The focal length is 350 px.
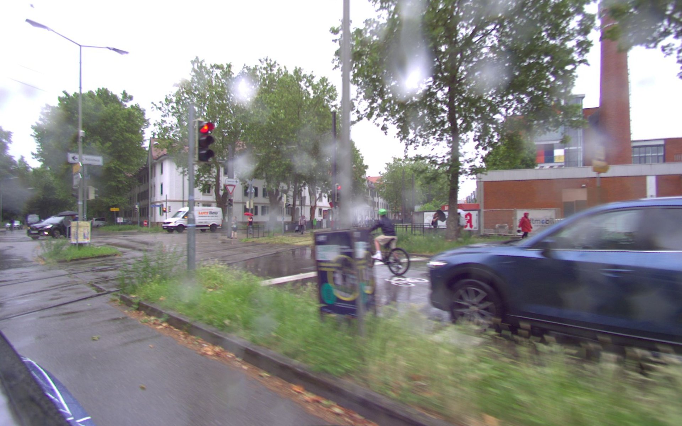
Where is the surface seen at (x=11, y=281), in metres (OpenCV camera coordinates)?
(-7.19, 1.50, 7.85)

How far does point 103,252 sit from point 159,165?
1735 inches

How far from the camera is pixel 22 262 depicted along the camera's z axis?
11160mm

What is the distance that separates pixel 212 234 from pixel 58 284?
30.2m

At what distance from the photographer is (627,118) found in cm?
4624

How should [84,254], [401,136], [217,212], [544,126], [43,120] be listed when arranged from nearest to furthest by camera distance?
[84,254], [544,126], [401,136], [217,212], [43,120]

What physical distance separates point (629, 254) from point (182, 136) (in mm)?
40385

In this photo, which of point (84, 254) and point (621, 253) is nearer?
point (621, 253)

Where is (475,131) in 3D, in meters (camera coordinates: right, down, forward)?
(7.57, -4.26, 19.20)

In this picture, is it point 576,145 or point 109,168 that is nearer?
point 576,145

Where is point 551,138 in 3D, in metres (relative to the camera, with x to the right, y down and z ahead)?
(29.63, -9.75, 48.65)

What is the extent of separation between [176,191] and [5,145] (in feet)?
67.3

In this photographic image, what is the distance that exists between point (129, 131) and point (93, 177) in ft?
26.4

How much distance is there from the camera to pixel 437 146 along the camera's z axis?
1561 centimetres

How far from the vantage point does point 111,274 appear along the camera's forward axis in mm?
8922

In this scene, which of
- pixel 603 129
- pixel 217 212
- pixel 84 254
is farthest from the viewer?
pixel 603 129

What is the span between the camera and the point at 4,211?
74.8 meters

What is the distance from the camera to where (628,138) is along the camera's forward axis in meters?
45.9

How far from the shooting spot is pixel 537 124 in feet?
59.4

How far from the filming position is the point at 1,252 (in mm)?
14008

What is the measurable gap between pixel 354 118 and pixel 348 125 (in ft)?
0.29

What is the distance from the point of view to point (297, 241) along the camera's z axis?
1955cm
